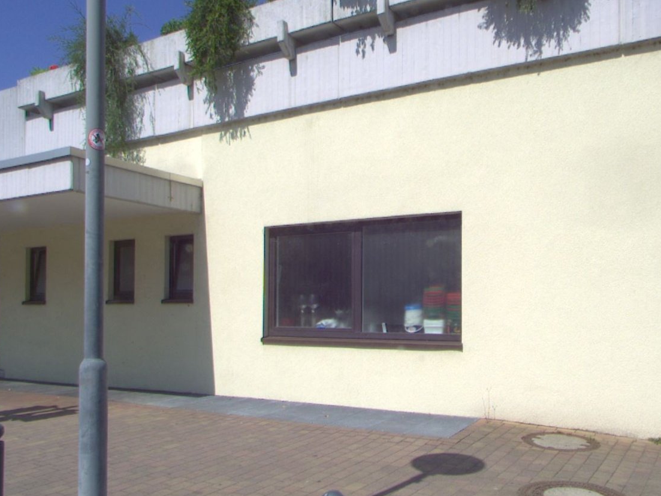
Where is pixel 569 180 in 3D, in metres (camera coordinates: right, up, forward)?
(2.58, 0.70, 6.21)

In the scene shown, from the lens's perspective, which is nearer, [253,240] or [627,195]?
[627,195]

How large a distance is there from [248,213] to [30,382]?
526cm

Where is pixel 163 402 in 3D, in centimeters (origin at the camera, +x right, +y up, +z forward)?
(-221, -198, 794)

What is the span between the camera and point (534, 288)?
6.30m

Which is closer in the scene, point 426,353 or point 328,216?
point 426,353

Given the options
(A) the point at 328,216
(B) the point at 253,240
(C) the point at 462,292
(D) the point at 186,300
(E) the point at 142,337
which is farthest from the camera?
(E) the point at 142,337

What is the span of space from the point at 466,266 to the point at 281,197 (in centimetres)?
289

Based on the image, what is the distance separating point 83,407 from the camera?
25.8 ft

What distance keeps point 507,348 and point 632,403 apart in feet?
4.53

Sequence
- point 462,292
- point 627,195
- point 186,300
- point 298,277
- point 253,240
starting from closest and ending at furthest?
point 627,195
point 462,292
point 253,240
point 186,300
point 298,277

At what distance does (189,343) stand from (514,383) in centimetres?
498

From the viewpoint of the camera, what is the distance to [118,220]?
10.1 meters

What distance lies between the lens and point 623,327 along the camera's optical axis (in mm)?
5753

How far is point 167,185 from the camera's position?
8.57 meters

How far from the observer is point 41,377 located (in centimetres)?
1096

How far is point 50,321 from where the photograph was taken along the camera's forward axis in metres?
10.9

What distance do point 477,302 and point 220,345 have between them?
398 cm

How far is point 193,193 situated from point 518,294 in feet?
16.4

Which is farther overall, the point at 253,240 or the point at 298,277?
the point at 298,277

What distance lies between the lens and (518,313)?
6374 millimetres

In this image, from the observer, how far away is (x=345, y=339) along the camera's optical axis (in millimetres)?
7605

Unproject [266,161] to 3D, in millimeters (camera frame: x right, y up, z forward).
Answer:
(-870, 1164, 8495)
